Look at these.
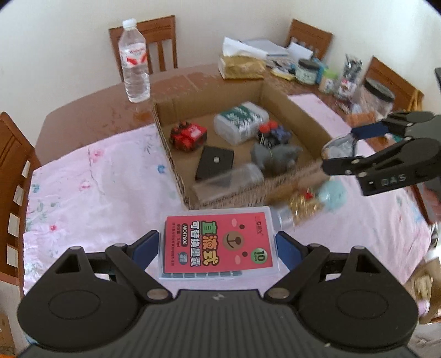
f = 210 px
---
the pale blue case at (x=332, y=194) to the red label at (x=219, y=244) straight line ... 9 inches.
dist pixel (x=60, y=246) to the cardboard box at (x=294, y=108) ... 19 inches.
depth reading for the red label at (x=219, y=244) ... 6 inches.
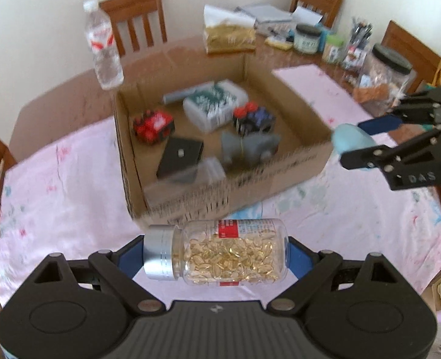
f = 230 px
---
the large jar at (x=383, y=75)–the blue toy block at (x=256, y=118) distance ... 12 inches.
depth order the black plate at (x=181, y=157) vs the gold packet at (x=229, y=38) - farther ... The gold packet.
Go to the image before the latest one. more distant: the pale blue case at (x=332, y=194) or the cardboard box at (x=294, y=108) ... The cardboard box.
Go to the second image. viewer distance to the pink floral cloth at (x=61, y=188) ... 12 inches.
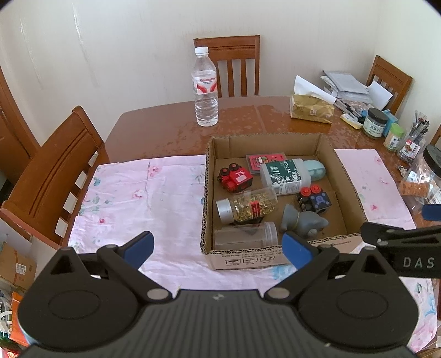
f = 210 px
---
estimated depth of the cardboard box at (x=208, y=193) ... 13 inches.
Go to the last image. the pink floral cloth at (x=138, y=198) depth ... 16 inches.
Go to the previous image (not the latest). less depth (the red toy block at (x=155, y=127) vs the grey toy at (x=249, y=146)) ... The grey toy.
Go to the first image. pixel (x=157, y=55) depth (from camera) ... 40 inches.
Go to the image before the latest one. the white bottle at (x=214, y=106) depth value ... 12 inches.
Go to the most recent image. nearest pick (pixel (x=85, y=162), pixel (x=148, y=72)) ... Pixel (x=85, y=162).
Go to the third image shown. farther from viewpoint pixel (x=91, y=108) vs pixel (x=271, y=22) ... Pixel (x=91, y=108).
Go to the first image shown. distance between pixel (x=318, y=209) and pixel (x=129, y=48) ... 20 inches.
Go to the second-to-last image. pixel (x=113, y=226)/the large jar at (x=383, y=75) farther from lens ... The large jar at (x=383, y=75).
